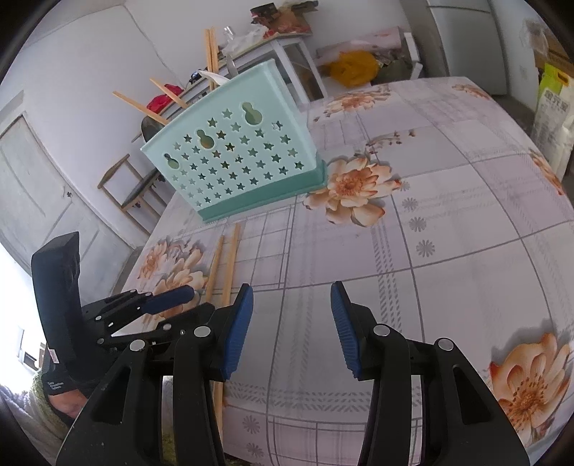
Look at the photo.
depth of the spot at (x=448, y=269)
About 120 millimetres from the camera.

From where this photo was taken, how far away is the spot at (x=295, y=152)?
The camera is 206 millimetres from the spot at (x=295, y=152).

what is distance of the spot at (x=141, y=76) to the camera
Its depth is about 1446 millimetres.

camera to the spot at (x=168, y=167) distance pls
Roughly 227 millimetres from the viewpoint.

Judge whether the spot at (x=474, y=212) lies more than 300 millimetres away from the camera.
no

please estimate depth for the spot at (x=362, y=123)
296 millimetres.

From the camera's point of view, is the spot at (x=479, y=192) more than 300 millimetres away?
no

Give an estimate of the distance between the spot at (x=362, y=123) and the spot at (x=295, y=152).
Just about 165 millimetres.

